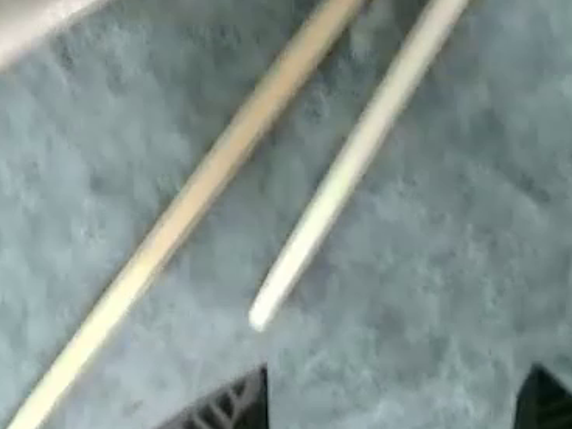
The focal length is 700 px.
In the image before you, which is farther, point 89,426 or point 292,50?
point 89,426

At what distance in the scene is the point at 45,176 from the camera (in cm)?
15.8

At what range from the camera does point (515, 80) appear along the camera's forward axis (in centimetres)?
14.3

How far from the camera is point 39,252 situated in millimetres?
164

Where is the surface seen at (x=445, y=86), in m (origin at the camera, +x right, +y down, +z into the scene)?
(0.033, -0.026, 0.145)

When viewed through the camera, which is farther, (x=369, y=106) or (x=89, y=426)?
(x=89, y=426)

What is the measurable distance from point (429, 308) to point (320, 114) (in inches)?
2.05

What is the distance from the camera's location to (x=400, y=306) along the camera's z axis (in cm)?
16.2

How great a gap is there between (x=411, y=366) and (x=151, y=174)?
0.248 ft

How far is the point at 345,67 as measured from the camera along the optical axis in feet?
0.476

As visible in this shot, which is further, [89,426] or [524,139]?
[89,426]

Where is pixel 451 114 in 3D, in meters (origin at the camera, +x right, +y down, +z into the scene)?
(0.035, -0.021, 0.147)

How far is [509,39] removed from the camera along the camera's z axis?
14.1 cm

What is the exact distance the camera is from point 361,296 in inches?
6.39

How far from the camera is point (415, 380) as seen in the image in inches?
6.61

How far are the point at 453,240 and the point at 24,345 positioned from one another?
106 mm

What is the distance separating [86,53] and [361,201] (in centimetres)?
6.5

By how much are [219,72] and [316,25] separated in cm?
2.2

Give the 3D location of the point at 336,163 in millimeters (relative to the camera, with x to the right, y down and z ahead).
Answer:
(11, -11, 151)

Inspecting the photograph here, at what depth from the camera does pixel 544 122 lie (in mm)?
146

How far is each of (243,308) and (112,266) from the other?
32 mm
